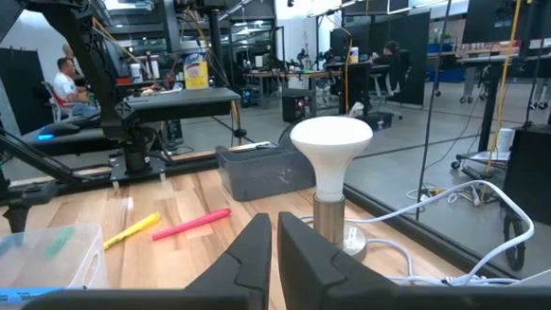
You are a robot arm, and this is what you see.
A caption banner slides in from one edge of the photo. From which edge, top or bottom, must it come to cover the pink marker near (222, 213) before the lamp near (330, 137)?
bottom

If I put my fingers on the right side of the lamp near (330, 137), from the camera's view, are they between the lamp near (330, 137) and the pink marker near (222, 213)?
no

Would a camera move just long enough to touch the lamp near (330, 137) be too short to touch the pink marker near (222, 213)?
yes

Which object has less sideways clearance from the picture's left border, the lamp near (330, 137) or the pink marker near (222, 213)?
the pink marker

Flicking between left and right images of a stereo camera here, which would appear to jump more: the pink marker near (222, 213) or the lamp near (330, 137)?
the lamp

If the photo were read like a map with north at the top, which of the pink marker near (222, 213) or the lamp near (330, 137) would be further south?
the pink marker

